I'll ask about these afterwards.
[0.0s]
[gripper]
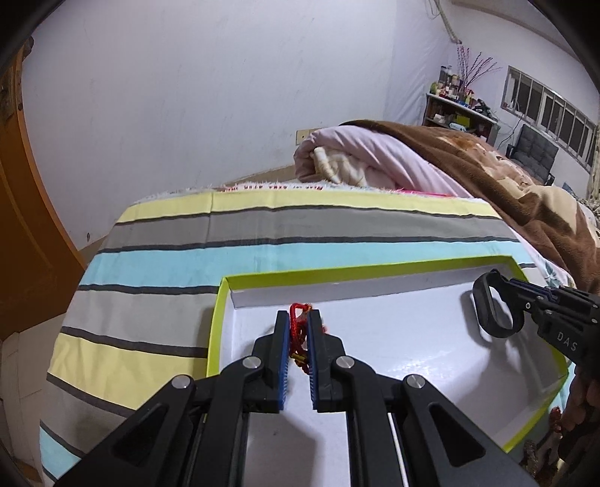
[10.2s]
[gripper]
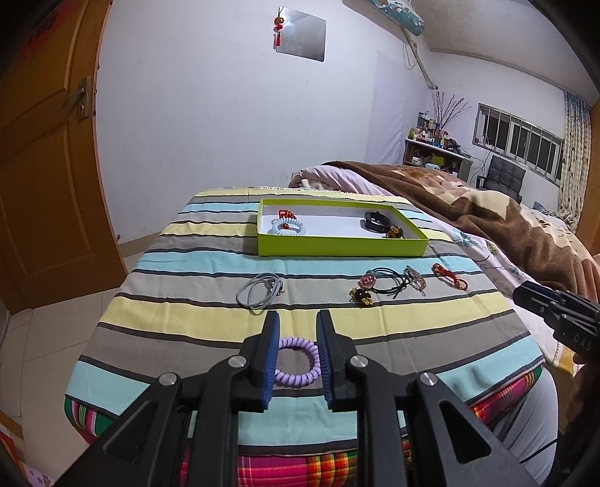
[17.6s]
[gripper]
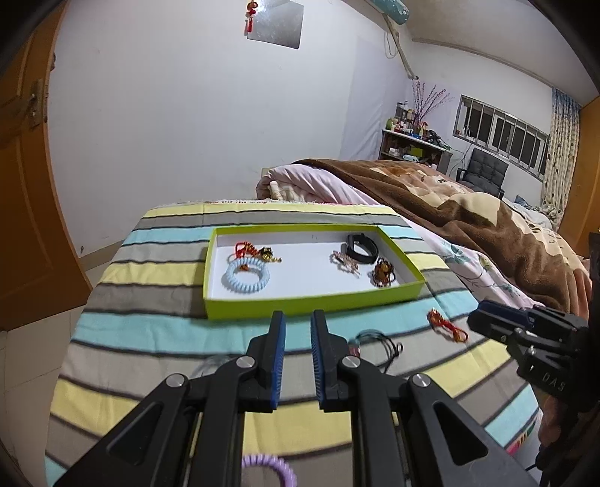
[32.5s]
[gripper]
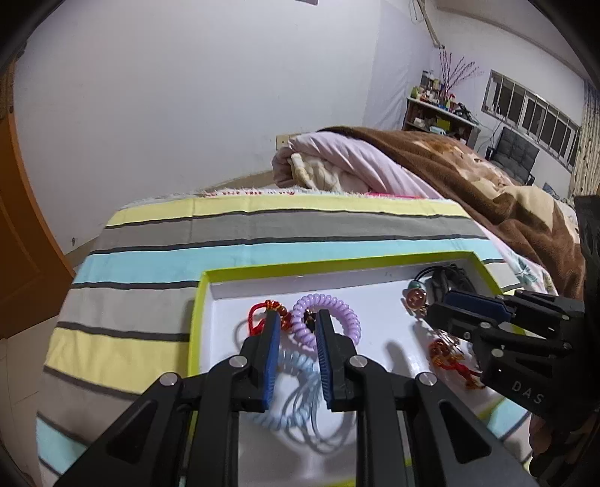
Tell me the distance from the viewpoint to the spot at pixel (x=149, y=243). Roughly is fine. approximately 0.22 meters
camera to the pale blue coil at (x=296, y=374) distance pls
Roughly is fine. approximately 0.14 meters
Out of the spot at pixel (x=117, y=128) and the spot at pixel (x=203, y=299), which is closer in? the spot at pixel (x=203, y=299)
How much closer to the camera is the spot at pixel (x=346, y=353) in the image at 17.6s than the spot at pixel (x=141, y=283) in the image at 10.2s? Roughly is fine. 0.16 meters
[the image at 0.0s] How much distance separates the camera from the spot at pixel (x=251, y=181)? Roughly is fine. approximately 1.21 meters
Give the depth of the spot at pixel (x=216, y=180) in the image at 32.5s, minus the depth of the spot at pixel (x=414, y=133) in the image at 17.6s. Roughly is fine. -0.92 meters
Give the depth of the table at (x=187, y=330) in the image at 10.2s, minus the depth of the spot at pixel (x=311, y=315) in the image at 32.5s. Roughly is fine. 0.04 meters
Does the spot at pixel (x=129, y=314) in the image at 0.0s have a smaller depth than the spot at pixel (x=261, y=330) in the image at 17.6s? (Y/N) Y
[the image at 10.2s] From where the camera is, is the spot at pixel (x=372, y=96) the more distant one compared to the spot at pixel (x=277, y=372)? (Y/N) Y
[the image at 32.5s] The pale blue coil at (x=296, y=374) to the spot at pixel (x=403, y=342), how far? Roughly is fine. approximately 0.09 meters
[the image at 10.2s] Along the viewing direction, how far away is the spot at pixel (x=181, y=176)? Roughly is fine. approximately 1.16 meters
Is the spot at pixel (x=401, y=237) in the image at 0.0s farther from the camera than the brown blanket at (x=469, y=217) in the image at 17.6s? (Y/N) N
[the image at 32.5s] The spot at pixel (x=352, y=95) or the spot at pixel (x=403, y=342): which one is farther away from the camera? the spot at pixel (x=352, y=95)
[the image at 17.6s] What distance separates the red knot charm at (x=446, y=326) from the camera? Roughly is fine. approximately 0.25 meters
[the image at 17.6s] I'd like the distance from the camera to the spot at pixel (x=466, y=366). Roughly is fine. approximately 0.20 meters
